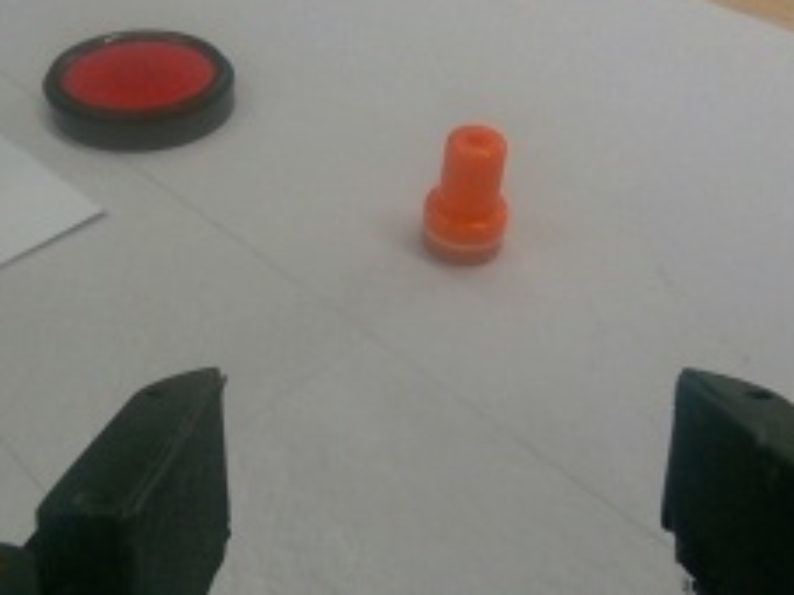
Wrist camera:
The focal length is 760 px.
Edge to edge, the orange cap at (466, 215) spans 2.0 cm.
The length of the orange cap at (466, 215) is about 3.9 cm.
